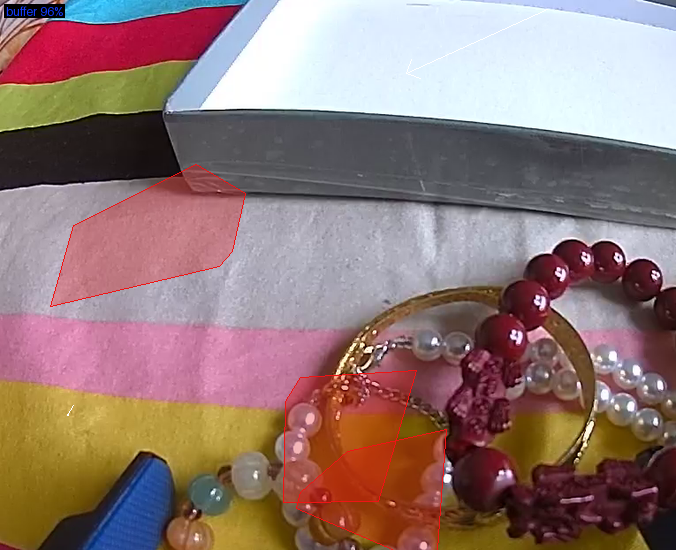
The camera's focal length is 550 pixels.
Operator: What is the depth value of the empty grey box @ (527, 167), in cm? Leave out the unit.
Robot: 14.2
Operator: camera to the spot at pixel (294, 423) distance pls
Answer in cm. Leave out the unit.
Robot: 11.8
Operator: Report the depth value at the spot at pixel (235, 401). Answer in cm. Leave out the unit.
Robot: 12.8
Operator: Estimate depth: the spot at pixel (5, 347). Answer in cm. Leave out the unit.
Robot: 14.5
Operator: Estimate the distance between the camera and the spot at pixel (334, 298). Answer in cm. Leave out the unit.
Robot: 14.4
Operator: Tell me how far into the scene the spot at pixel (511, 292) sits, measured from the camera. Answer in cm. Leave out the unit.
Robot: 11.6
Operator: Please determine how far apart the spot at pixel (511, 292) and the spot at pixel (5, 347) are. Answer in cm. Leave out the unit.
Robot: 14.6
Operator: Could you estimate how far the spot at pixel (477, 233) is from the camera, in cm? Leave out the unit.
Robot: 15.4
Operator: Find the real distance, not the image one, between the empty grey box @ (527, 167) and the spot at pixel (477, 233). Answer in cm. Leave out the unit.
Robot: 2.5
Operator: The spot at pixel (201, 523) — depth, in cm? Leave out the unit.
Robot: 10.6
